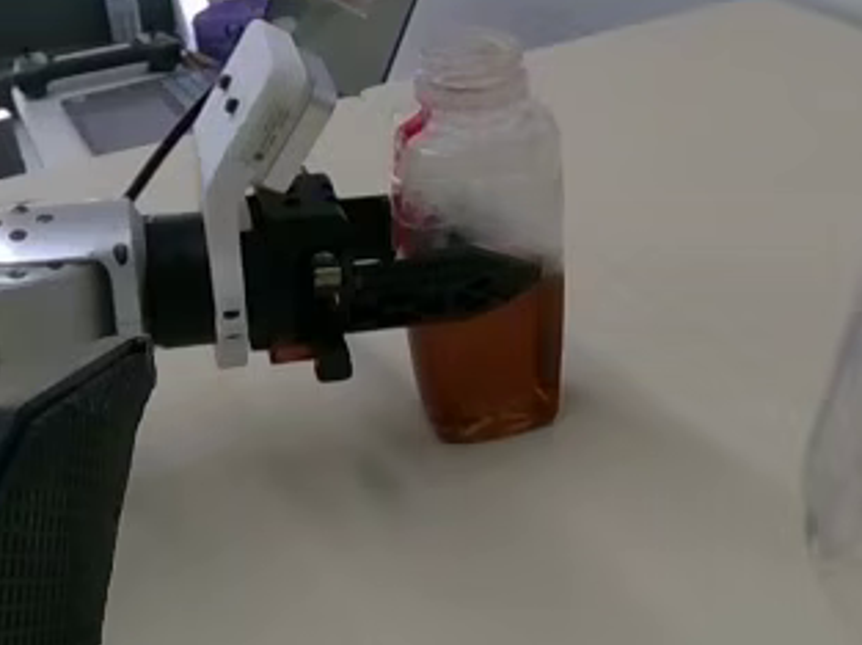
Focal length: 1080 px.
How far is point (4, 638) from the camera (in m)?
0.069
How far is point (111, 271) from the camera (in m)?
0.352
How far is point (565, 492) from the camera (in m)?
0.389
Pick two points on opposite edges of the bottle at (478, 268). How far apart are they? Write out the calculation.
Physical span ~ 15.1 cm
Opposite edges: (473, 37), (482, 439)
Span in pixels = sqrt((482 - 473)**2 + (439 - 37)**2) = 402 px
